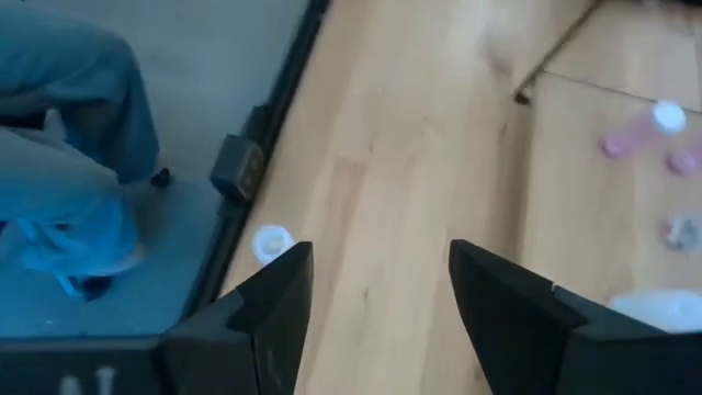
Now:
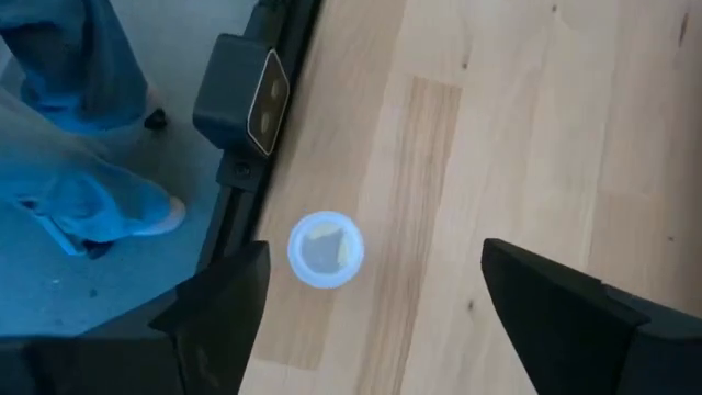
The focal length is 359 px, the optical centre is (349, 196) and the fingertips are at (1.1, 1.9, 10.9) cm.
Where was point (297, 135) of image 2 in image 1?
[266, 190]
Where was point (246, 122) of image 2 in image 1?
[236, 181]
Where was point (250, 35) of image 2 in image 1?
[243, 136]
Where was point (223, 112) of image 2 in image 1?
[226, 175]
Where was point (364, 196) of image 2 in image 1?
[305, 225]
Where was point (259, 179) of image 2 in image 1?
[242, 213]
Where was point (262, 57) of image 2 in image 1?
[249, 146]
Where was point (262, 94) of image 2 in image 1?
[248, 166]
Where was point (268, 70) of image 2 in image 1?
[252, 153]
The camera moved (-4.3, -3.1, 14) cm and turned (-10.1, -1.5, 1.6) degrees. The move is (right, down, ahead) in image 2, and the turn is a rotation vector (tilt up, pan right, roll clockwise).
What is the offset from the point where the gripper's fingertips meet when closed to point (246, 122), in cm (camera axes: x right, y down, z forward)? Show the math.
Same point in image 1: (236, 181)
Lens distortion: small
Corrected for the turn = (236, 181) rotated by (10.1, 1.5, -1.6) degrees = (243, 120)
Shift in x = 243 − 246 = -3 px, too small to triangulate
Depth by eye ≈ 15.4 cm
Right of the camera = (x − centre x) × depth ÷ focal length = (246 − 349) × 15.4 ÷ 359 = -4.4 cm
Down from the camera = (y − centre y) × depth ÷ focal length = (122 − 196) × 15.4 ÷ 359 = -3.2 cm
From the fingertips = (right, down, depth) − fingertips = (-4.4, -3.2, 15.4) − (1.1, 1.9, 10.9) = (-5.5, -5.1, 4.5) cm
Between the fingers? no
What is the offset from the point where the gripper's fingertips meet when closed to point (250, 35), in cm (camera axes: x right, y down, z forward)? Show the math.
Same point in image 1: (243, 136)
Lens distortion: small
Corrected for the turn = (243, 136) rotated by (10.1, 1.5, -1.6) degrees = (246, 72)
Shift in y = 72 − 35 = 37 px
Pixels from centre = 72 − 196 = -124 px
Depth = (focal length × move down − pixels from centre × move ahead) ÷ shift = (359 × (-3.1) − (-124) × 14) ÷ 37 = (-1112.9 − (-1736)) ÷ 37 = 623.1 ÷ 37 = 16.8 cm
Right of the camera = (x − centre x) × depth ÷ focal length = (250 − 349) × 16.8 ÷ 359 = -4.6 cm
Down from the camera = (y − centre y) × depth ÷ focal length = (35 − 196) × 16.8 ÷ 359 = -7.5 cm
From the fingertips = (right, down, depth) − fingertips = (-4.6, -7.5, 16.8) − (1.1, 1.9, 10.9) = (-5.7, -9.4, 5.9) cm
Between the fingers? no
